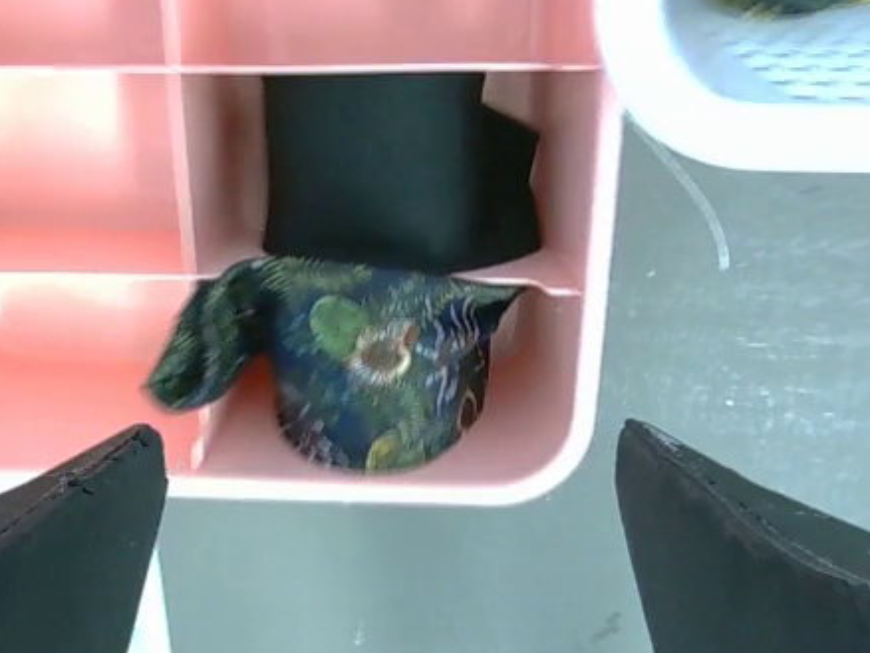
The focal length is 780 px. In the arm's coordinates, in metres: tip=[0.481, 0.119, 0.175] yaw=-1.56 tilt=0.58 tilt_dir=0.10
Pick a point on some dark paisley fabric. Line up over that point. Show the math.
Dark paisley fabric: pixel (378, 352)
Spot straight below the gripper: (405, 333)
Gap right in the picture ≈ -0.008 m
Gap up in the picture ≈ -0.006 m
Picture right, in the arm's axes = (cos(yaw), sin(yaw)) = (cos(-1.56), sin(-1.56)) = (0.011, -1.000)
Picture up, in the arm's axes = (-sin(yaw), cos(yaw)) = (1.000, 0.011)
Move = gap right × picture right + gap up × picture up = -0.008 × (0.011, -1.000) + (-0.006) × (1.000, 0.011) = (-0.006, 0.008) m
Target = tip + move = (0.481, 0.119) + (-0.006, 0.008) = (0.475, 0.127) m
Length of the move = √((-0.006)² + 0.008²) = 0.010 m
Lined up already (within 0.02 m)? 0.010 < 0.02, so yes
